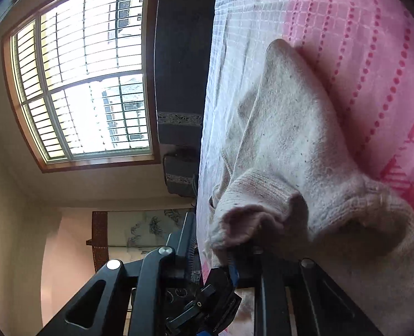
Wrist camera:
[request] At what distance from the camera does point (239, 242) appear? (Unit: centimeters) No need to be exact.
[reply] 9 cm
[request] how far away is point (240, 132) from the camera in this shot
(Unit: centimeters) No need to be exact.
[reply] 21 cm
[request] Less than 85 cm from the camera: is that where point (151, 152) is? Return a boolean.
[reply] false
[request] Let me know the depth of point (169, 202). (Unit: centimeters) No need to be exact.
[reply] 229 cm
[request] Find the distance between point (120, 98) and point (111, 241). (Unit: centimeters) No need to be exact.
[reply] 179 cm
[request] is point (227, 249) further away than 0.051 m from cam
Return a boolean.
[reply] true
